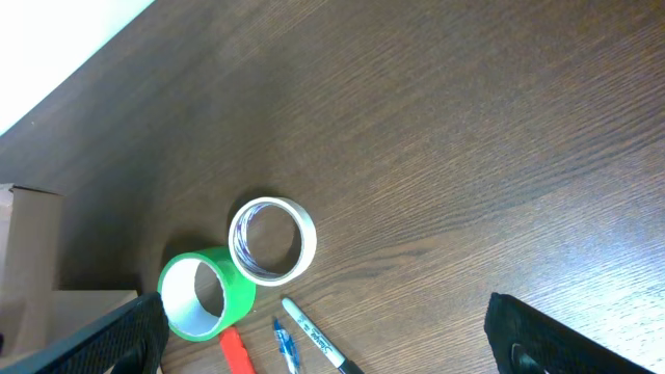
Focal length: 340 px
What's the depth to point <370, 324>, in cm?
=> 33.3 centimetres.
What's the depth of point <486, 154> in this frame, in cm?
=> 30.6 centimetres.
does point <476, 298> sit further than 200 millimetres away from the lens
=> Yes.
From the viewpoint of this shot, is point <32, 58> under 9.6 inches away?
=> No.
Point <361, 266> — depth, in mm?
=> 337 millimetres.
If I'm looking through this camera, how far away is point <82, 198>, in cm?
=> 45.4 centimetres.
